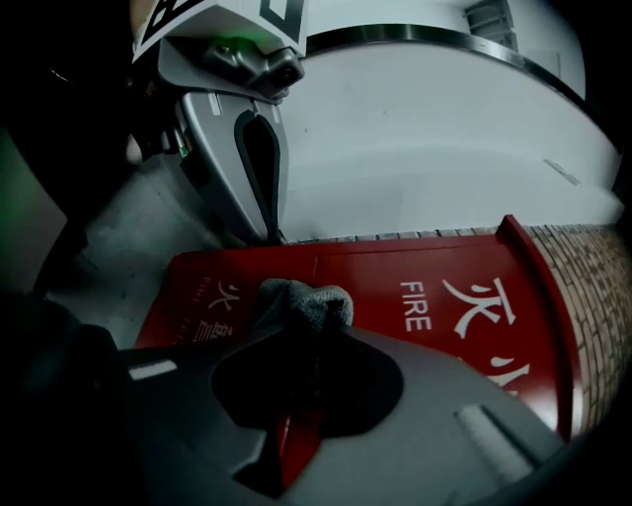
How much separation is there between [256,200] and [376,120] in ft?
1.44

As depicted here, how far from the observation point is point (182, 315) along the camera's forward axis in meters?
0.15

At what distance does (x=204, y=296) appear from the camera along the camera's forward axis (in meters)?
0.16

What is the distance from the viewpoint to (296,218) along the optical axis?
0.43 meters

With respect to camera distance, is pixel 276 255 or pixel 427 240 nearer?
pixel 427 240

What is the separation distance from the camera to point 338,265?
142 millimetres

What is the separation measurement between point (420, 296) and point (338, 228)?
0.34 m

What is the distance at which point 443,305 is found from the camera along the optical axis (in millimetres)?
87

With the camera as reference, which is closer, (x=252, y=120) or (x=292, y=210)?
(x=252, y=120)

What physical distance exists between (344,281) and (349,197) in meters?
0.28

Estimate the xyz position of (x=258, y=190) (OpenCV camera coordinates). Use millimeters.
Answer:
(-35, -37, 89)

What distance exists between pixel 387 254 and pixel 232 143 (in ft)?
0.48

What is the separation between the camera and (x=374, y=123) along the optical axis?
0.32 m

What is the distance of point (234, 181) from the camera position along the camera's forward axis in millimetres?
71

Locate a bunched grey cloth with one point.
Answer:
[299, 296]

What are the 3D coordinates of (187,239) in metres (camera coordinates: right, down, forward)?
(-0.323, -0.022, 0.314)

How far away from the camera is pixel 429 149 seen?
0.30 meters

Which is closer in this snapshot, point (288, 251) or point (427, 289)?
point (427, 289)
